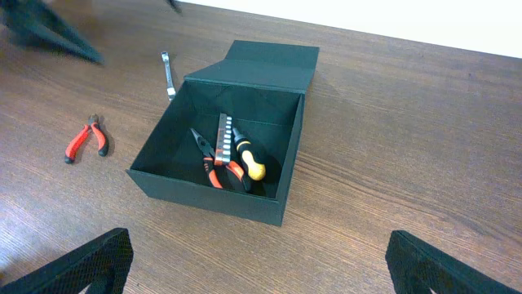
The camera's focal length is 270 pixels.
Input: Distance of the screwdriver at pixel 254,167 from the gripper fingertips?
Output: About 11.4 in.
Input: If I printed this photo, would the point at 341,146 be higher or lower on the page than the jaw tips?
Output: In the photo, the point at 341,146 appears higher than the jaw tips.
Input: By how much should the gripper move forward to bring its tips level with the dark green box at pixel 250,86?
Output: 13.5 in from the fingertips.
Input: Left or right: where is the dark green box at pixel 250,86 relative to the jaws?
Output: Confirmed: left.
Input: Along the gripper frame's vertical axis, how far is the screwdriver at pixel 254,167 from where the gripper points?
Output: Go 4.6 in down.
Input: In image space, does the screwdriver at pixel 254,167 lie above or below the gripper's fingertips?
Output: The screwdriver at pixel 254,167 appears above the gripper's fingertips in the shot.
